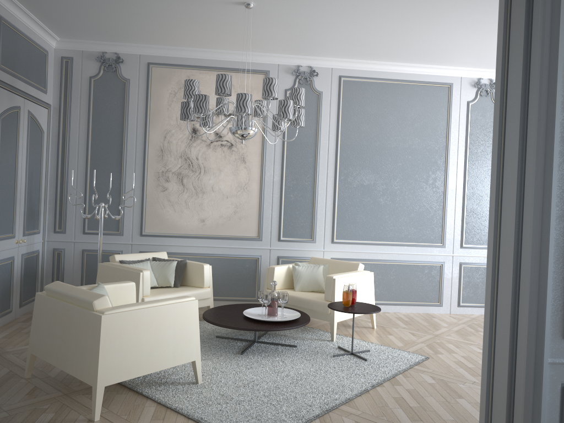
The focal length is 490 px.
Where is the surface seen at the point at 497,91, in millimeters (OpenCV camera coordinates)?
(895, -465, 2031)

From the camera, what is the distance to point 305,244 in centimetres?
533

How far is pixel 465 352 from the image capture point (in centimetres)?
405

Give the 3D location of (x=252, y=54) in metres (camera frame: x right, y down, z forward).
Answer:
(-0.31, -1.58, 5.21)

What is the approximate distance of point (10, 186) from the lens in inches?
167

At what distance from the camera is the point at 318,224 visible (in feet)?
17.5

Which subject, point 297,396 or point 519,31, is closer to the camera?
point 519,31

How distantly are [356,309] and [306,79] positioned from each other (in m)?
2.70

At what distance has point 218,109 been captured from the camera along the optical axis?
4.23 metres

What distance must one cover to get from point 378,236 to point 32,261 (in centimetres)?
357

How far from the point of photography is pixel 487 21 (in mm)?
4045

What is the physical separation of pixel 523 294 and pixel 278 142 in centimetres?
376

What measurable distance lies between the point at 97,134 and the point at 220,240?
171cm

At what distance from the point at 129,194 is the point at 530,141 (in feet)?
13.8

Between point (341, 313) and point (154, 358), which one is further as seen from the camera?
point (341, 313)

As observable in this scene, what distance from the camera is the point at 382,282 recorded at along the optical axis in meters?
5.42

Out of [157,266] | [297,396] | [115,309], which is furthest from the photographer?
[157,266]

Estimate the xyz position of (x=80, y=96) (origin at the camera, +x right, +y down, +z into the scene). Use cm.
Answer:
(-211, -112, 511)

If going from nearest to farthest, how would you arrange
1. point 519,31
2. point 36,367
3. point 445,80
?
point 519,31 < point 36,367 < point 445,80

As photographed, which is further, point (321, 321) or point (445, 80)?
point (445, 80)

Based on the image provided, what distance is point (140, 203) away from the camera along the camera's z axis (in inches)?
204

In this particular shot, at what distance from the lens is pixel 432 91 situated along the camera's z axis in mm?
5443

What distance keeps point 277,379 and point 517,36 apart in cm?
243
